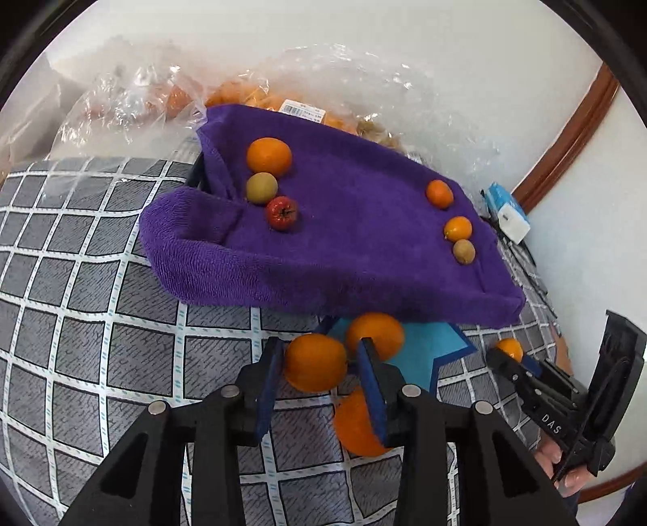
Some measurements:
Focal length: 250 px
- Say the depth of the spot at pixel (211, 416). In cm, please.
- Close to 6.2 cm.
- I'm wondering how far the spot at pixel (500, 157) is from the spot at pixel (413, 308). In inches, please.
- Best guess: 22.2 in.
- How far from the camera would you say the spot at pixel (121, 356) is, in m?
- 0.091 m, roughly.
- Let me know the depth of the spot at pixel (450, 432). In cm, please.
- Somewhere near 6.1 cm.
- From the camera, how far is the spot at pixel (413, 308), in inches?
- Close to 6.3 in.
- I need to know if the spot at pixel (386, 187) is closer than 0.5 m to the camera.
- yes
